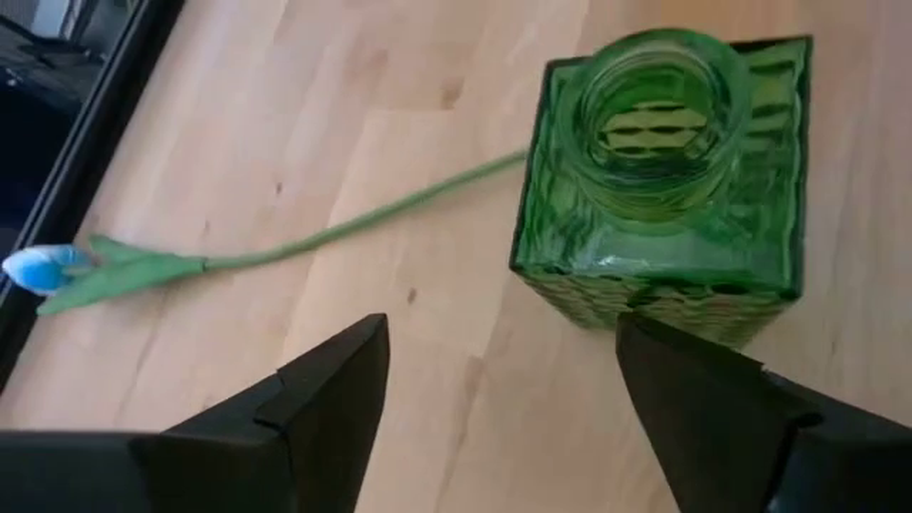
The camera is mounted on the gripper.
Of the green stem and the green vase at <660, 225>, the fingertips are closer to the green vase.
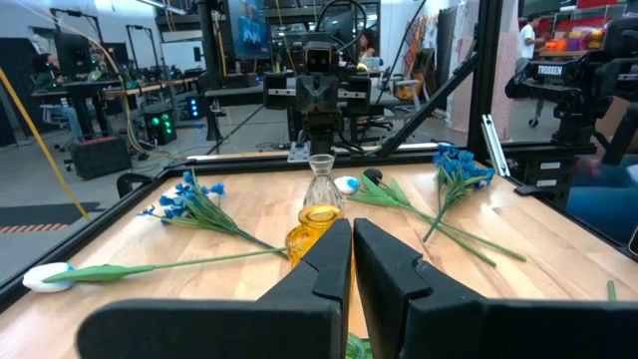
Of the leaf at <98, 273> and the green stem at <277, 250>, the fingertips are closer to the green stem.
